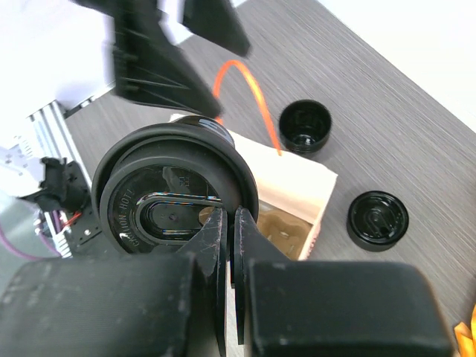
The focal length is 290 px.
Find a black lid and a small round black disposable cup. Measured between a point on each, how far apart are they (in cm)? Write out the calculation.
Black lid: pixel (377, 219), depth ≈ 47.3 cm
Small round black disposable cup: pixel (305, 120), depth ≈ 54.3 cm
Offset across the image ≈ 20.2 cm
Depth offset = 54.3 - 47.3 = 7.0 cm
Distance = sqrt(offset across the image^2 + depth offset^2) = sqrt(20.2^2 + 7.0^2) = 21.4 cm
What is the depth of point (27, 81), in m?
0.702
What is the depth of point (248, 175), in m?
0.145
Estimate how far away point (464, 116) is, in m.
0.567
